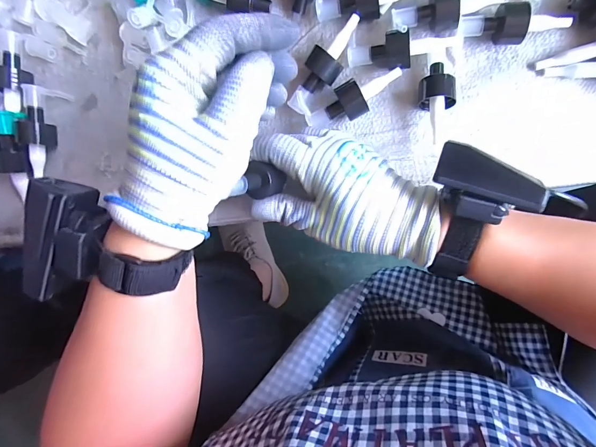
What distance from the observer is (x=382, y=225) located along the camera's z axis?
235mm

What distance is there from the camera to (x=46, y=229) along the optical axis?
21.1 cm

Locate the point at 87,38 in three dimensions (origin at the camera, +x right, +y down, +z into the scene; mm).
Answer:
(-194, -173, 335)

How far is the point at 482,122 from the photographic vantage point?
0.943ft

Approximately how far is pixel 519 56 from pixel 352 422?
1.054 feet

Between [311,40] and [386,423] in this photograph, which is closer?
[386,423]

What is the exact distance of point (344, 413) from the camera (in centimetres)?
21.0

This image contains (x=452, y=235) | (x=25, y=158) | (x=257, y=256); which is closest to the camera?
(x=452, y=235)

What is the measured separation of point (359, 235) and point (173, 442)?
0.23m

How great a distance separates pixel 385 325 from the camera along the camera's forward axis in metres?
0.40

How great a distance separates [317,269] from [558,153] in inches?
20.72

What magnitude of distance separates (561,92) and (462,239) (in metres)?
0.18

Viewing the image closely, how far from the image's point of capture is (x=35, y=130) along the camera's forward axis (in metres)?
0.34

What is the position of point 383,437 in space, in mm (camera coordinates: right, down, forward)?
(50, 123, 188)

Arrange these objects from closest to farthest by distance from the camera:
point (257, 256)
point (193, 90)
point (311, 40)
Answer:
point (193, 90)
point (311, 40)
point (257, 256)

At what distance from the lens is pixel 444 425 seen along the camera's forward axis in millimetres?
177

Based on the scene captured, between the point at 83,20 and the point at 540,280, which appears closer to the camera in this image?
the point at 540,280

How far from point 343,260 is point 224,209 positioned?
428 mm

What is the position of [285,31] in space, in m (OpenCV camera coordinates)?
(-0.007, -0.116, 0.204)

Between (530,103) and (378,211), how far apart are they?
0.19 metres

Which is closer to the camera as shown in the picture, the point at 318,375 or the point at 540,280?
the point at 540,280

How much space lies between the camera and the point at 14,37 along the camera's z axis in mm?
330

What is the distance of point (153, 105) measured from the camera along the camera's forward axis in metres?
0.18
